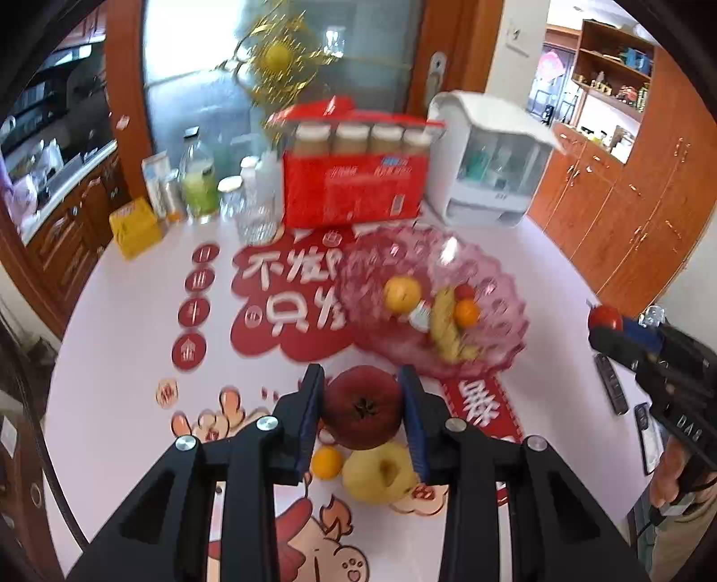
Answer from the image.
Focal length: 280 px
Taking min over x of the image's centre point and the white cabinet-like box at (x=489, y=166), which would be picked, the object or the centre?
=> The centre
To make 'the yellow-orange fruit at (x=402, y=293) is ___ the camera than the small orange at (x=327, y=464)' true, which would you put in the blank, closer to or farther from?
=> Farther from
